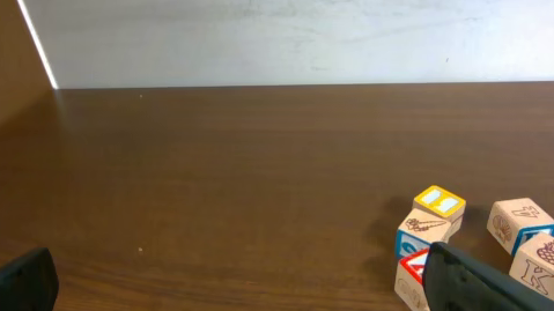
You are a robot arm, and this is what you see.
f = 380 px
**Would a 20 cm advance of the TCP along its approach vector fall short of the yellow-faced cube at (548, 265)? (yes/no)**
No.

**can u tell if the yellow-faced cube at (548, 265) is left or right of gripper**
Right.

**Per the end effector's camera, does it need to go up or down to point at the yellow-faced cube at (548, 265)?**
Down.

